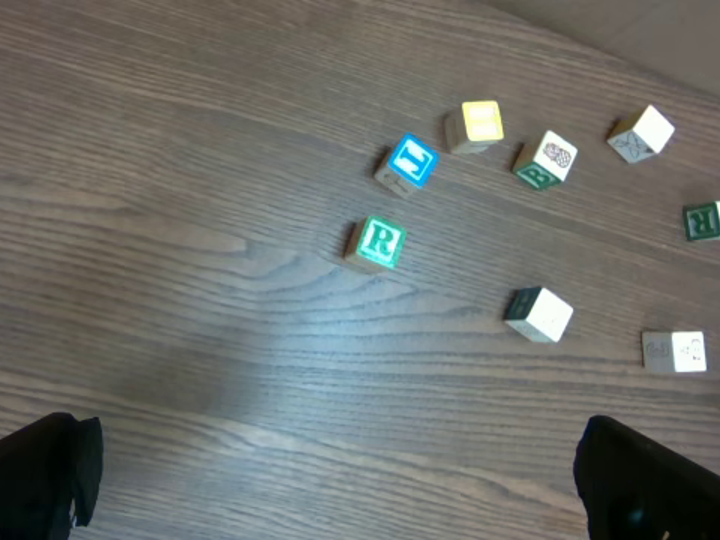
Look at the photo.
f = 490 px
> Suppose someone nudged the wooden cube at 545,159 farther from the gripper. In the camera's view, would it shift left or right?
right
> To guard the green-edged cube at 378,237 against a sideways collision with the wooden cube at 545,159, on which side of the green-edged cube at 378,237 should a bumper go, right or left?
right
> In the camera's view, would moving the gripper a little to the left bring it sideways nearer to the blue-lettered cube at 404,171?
no
